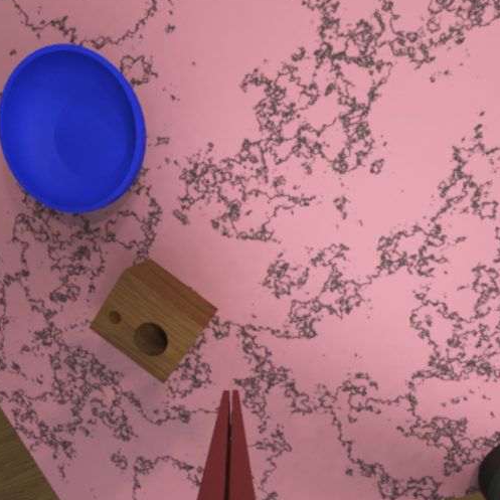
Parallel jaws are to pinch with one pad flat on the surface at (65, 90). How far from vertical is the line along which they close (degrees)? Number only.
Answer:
28
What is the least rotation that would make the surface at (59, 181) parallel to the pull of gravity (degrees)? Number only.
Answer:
56
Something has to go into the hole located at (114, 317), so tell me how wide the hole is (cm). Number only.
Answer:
1
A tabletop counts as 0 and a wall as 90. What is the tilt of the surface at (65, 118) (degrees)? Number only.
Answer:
0
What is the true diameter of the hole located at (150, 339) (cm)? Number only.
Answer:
3
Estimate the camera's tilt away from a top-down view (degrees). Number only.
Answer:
12
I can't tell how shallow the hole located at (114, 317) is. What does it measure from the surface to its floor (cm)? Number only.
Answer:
1
